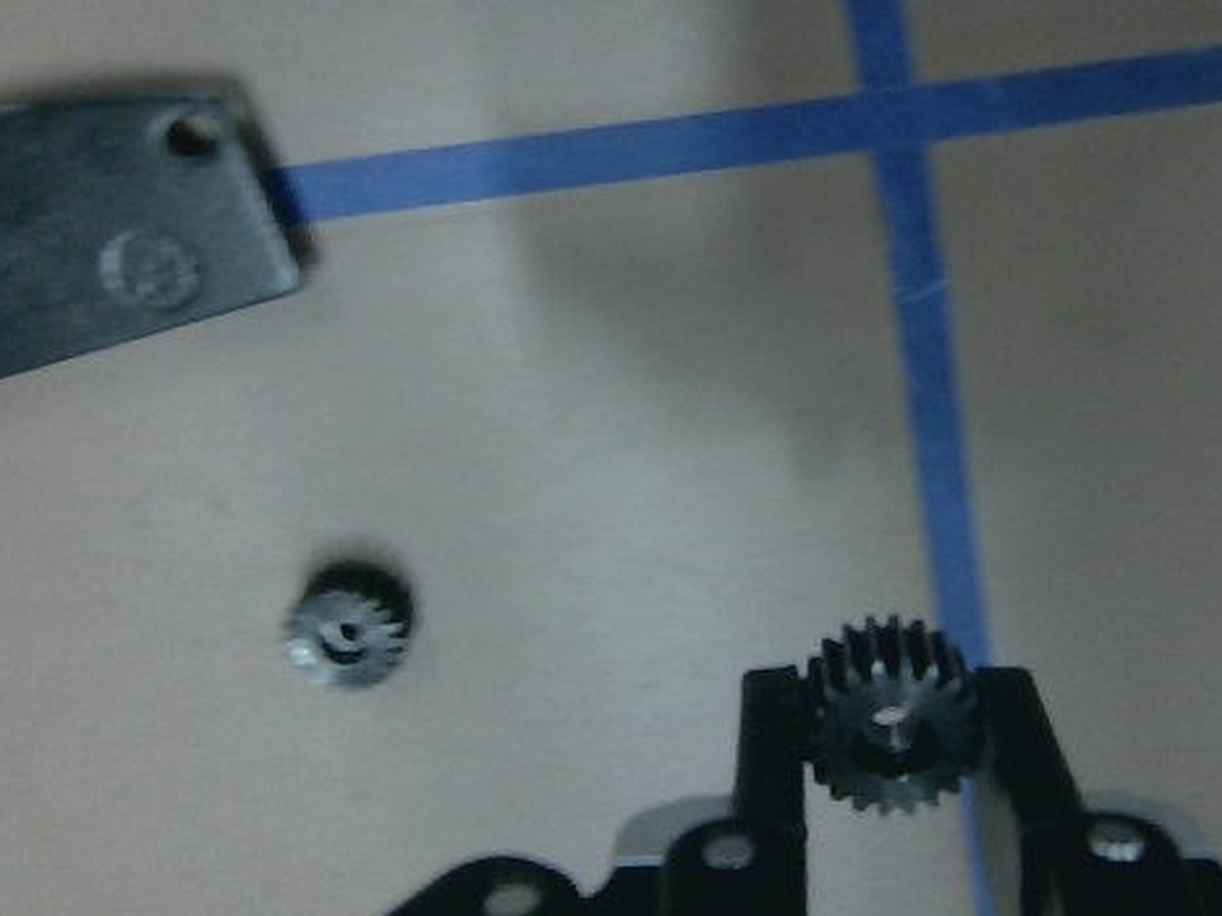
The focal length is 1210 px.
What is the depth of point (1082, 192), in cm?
21.8
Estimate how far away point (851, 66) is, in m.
0.209
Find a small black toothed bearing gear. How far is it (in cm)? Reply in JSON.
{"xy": [893, 694], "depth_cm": 14.4}
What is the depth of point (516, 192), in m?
0.211
